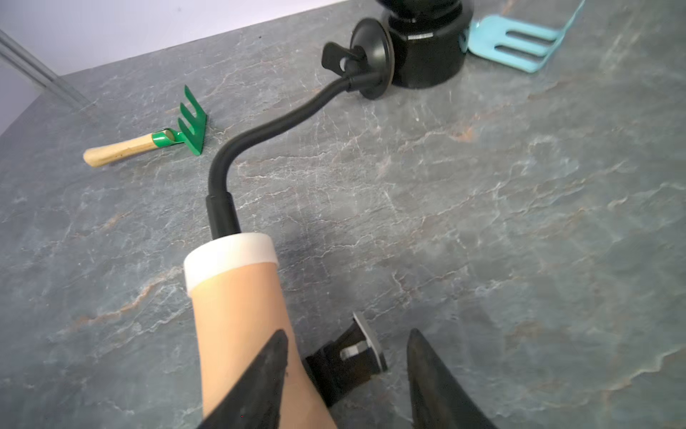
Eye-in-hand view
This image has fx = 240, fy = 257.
Depth-wise, of the point at (331, 335) and the point at (470, 383), the nearer is the point at (470, 383).
From the look of it, the point at (399, 56) is nine inches from the camera.
In this image, the depth of the point at (504, 344) is roughly six inches.
